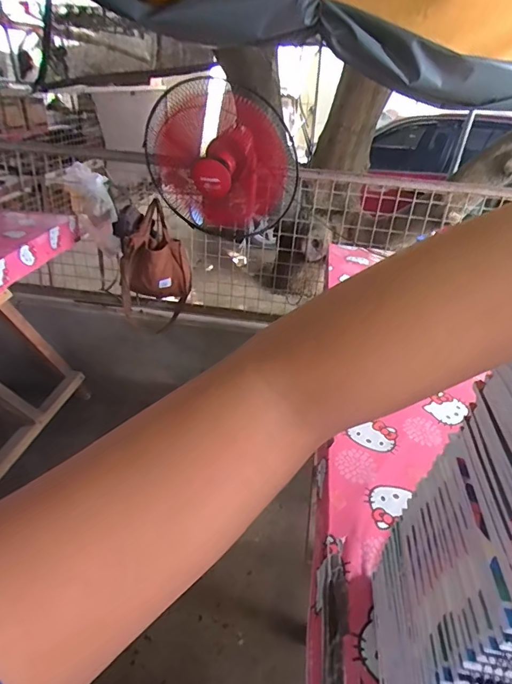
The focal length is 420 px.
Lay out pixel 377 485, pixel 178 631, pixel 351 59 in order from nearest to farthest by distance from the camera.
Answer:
1. pixel 377 485
2. pixel 178 631
3. pixel 351 59

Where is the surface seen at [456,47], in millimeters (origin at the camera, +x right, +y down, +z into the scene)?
(685, -1007, 1446)

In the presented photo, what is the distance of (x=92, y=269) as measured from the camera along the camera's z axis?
1.809 meters

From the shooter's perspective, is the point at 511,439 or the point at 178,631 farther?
the point at 178,631

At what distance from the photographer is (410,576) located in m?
0.380

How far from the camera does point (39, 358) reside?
163.3cm

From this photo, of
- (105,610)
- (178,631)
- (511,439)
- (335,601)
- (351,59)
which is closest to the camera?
(105,610)

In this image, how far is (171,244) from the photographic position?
60.85 inches

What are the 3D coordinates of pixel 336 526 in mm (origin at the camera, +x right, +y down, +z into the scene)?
(104, 238, 544)

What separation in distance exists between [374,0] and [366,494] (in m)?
1.528

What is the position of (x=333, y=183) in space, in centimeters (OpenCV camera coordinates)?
(26.8, -55.0, 146.7)

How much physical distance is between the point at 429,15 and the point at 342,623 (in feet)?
5.673

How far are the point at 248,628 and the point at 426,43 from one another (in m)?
1.874

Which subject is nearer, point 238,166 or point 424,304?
point 424,304

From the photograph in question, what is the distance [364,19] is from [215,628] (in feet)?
6.135

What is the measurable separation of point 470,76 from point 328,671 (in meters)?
1.672

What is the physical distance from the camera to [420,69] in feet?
4.545

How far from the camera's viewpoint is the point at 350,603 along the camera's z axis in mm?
467

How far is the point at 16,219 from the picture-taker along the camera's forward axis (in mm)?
1638

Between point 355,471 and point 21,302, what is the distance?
66.57 inches

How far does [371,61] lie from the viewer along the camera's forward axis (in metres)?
1.380

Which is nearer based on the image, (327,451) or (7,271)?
(327,451)

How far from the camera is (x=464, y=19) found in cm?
138.2
